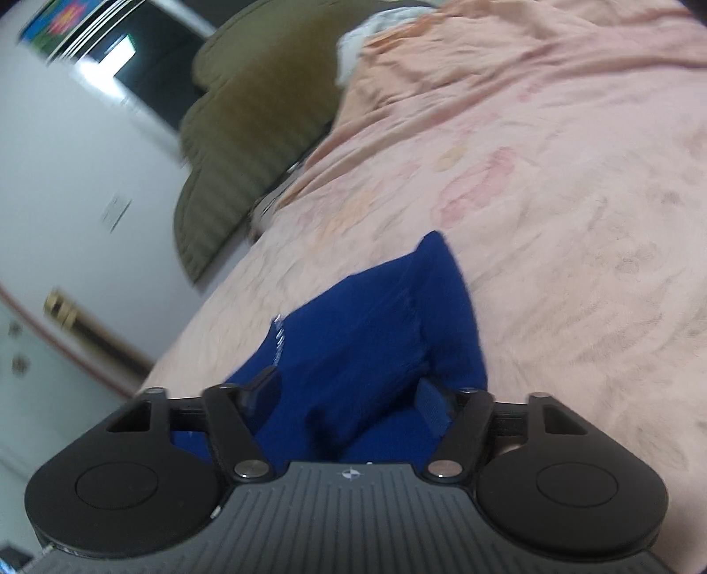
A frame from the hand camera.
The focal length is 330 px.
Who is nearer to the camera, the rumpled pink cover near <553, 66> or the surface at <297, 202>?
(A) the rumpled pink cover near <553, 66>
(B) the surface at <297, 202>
(A) the rumpled pink cover near <553, 66>

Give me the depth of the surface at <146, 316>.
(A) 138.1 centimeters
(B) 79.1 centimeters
(A) 138.1 centimeters

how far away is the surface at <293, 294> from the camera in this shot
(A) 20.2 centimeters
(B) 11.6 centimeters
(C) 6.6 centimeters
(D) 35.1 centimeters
(D) 35.1 centimeters

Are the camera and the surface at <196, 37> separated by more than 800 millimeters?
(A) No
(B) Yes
(B) Yes

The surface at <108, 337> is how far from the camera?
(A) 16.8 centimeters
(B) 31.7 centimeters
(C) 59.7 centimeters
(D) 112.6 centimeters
(D) 112.6 centimeters

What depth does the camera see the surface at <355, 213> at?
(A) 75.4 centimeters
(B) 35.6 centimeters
(B) 35.6 centimeters

